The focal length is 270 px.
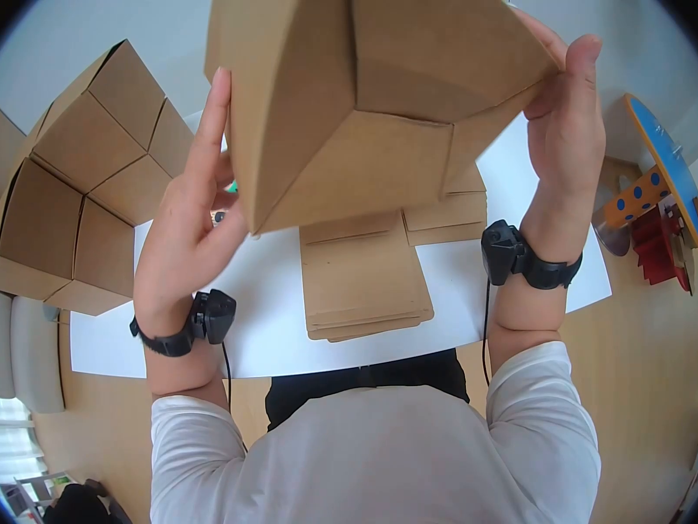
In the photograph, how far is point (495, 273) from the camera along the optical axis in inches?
9.31

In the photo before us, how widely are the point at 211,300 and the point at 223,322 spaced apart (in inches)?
1.10

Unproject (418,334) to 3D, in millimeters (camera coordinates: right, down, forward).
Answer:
(92, 96, 340)

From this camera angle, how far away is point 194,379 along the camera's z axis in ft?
0.845

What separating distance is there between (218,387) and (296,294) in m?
0.170

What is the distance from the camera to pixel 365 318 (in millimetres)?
342

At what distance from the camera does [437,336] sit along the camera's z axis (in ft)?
1.114

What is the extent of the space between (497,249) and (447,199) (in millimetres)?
199

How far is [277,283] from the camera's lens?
365 millimetres

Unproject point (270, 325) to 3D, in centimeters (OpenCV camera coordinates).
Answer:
(-10.7, 8.6, 34.8)

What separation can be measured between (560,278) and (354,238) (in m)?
0.270

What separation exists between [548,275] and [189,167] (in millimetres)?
280

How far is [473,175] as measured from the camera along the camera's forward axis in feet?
1.266

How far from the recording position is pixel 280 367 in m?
0.333

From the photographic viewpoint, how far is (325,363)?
1.090ft

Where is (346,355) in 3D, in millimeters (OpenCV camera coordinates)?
(-3, 120, 333)

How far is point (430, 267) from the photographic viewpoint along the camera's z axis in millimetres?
367
